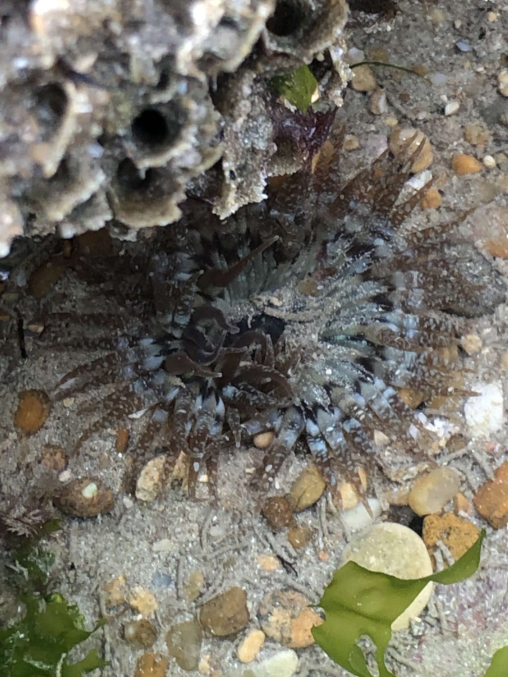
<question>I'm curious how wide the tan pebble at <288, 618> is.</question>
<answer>0.010m</answer>
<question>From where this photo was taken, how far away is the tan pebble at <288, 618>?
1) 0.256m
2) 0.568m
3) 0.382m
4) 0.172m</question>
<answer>4</answer>
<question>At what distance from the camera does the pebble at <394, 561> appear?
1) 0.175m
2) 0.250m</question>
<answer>1</answer>
